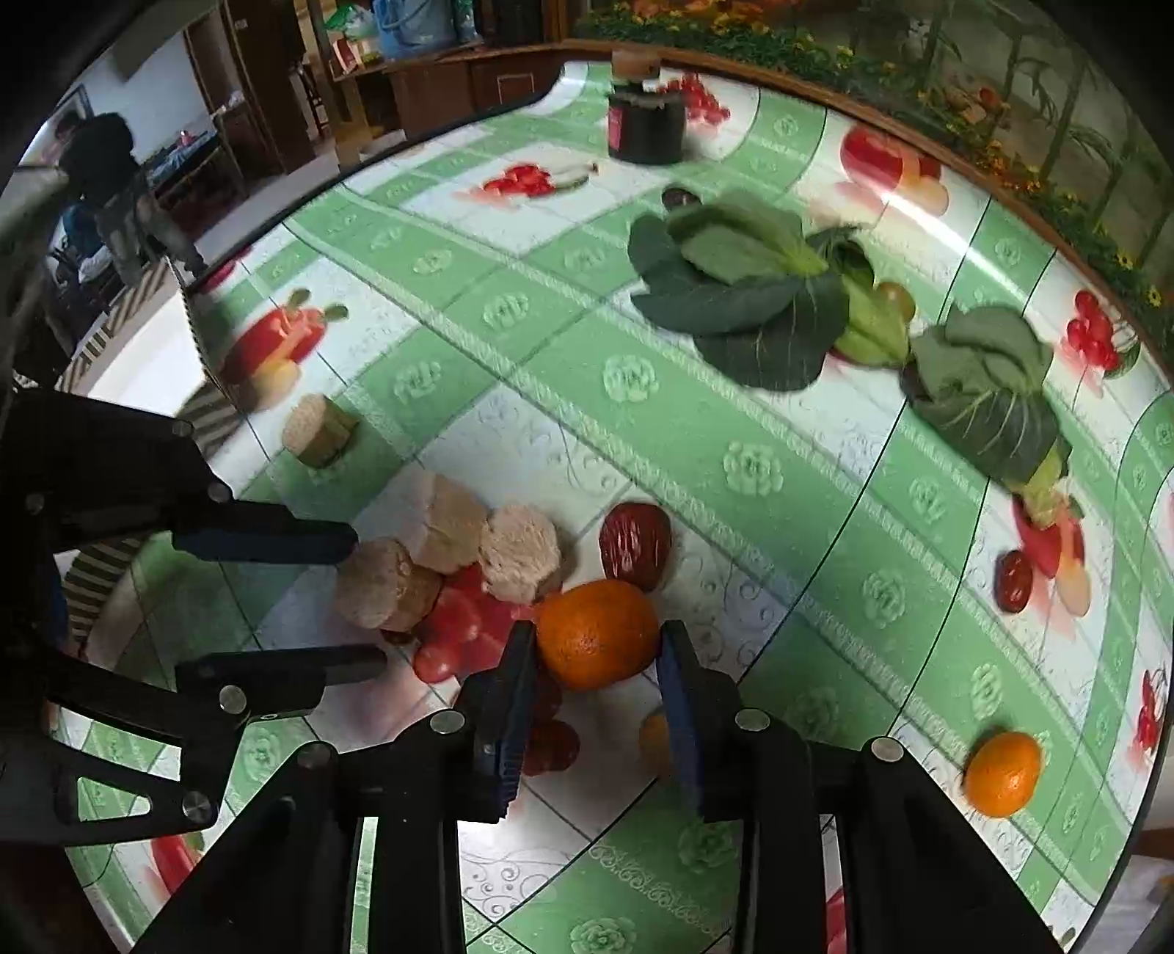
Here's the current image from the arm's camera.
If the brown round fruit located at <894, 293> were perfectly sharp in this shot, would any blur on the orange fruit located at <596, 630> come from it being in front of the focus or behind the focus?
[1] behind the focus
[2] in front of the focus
[2]
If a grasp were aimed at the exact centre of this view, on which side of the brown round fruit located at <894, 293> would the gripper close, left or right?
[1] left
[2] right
[1]
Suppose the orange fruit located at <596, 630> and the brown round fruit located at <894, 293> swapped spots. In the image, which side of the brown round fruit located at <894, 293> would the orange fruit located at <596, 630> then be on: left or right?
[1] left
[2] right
[2]
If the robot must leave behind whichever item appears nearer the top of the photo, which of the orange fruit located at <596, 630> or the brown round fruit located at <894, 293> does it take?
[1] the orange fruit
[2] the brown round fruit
[1]
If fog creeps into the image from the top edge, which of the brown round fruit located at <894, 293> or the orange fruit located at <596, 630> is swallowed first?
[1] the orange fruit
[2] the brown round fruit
[2]
